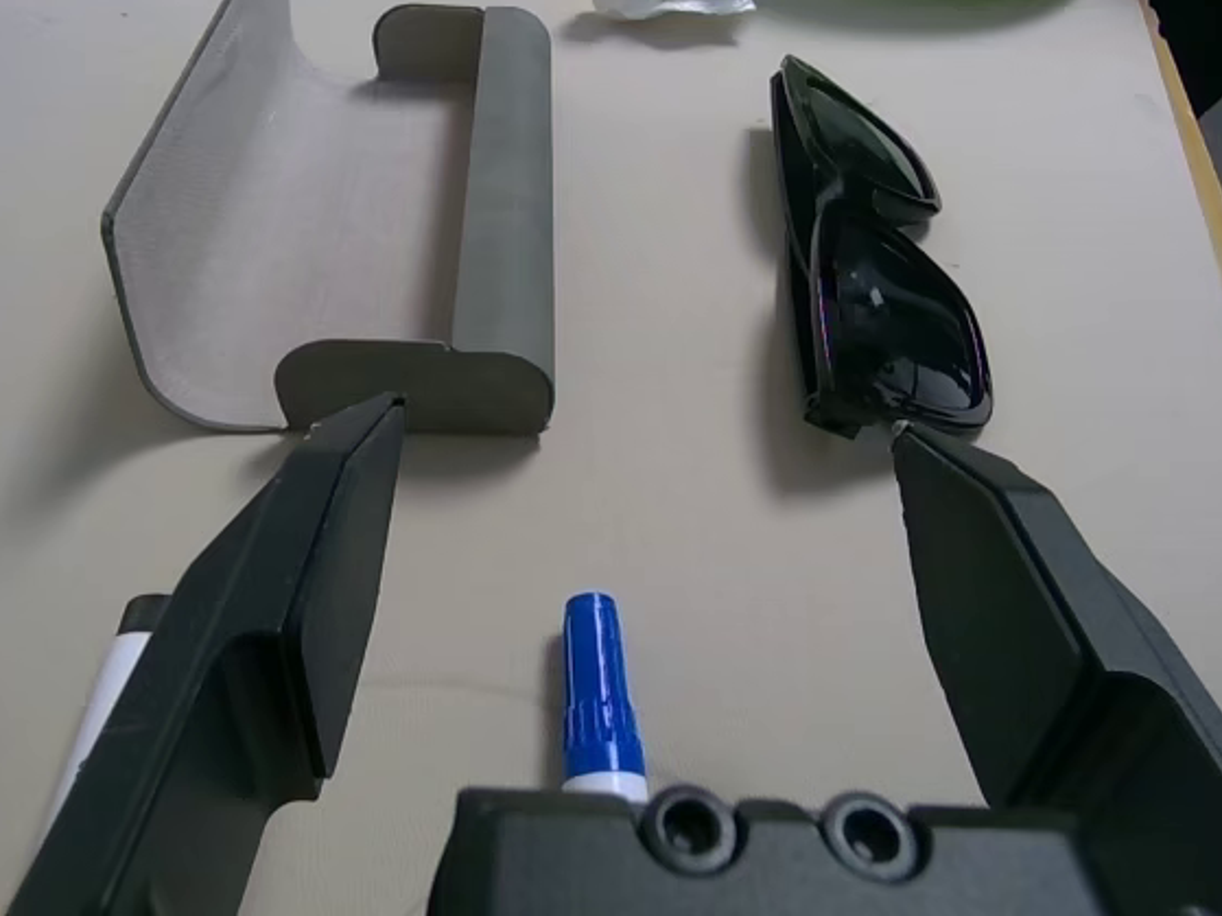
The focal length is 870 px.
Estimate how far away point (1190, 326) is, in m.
0.237
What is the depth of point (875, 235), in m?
0.225
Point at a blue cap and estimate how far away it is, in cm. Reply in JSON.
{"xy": [602, 724], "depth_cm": 14.4}
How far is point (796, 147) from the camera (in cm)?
25.3
